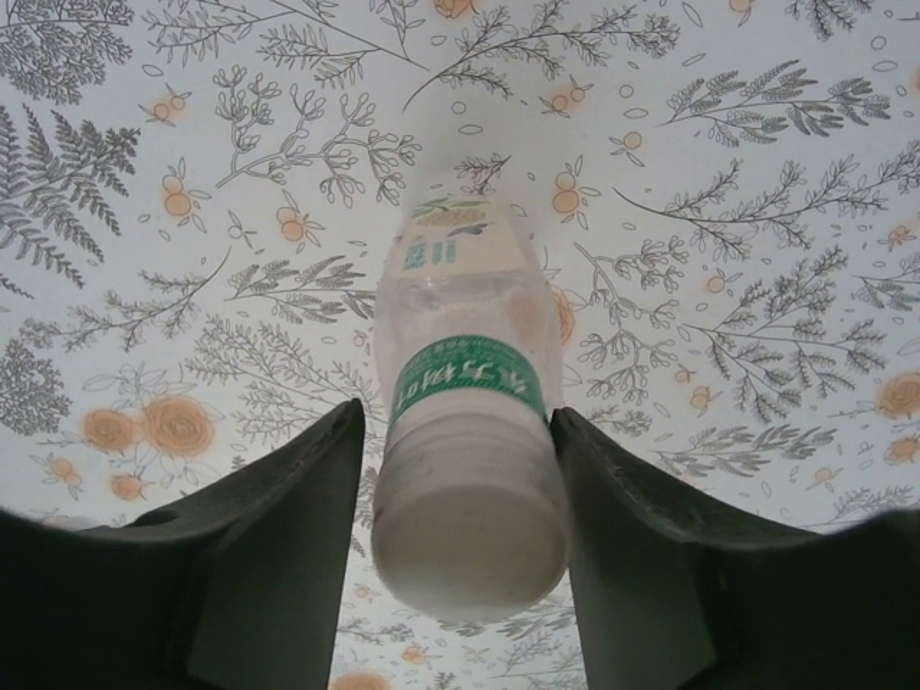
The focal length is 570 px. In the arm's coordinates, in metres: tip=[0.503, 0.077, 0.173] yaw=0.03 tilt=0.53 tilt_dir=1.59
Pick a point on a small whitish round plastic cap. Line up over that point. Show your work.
Small whitish round plastic cap: pixel (470, 546)
Spot straight below the gripper: (456, 415)
Offset right in the picture ≈ 0.004 m
Offset up in the picture ≈ -0.006 m
Picture right, in the arm's axes = (cos(yaw), sin(yaw)) = (cos(0.03), sin(0.03)) = (1.000, 0.030)
Picture up, in the arm's axes = (-sin(yaw), cos(yaw)) = (-0.030, 1.000)
Move = offset right × picture right + offset up × picture up = 0.004 × (1.000, 0.030) + (-0.006) × (-0.030, 1.000) = (0.004, -0.006) m
Goal = tip + move = (0.503, 0.077) + (0.004, -0.006) = (0.507, 0.071) m
Distance to move = √(0.004² + (-0.006)²) = 0.007 m
Already lined up (within 0.02 m)? 0.007 < 0.02, so yes
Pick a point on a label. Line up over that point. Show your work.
Label: pixel (454, 362)
Spot straight below the gripper: (456, 415)
Offset right in the picture ≈ 0.001 m
Offset up in the picture ≈ 0.017 m
Picture right, in the arm's axes = (cos(yaw), sin(yaw)) = (cos(0.03), sin(0.03)) = (1.000, 0.030)
Picture up, in the arm's axes = (-sin(yaw), cos(yaw)) = (-0.030, 1.000)
Move = offset right × picture right + offset up × picture up = 0.001 × (1.000, 0.030) + 0.017 × (-0.030, 1.000) = (0.000, 0.017) m
Goal = tip + move = (0.503, 0.077) + (0.000, 0.017) = (0.503, 0.094) m
Distance to move = √(0.000² + 0.017²) = 0.017 m
Already lined up (within 0.02 m)? 0.017 < 0.02, so yes
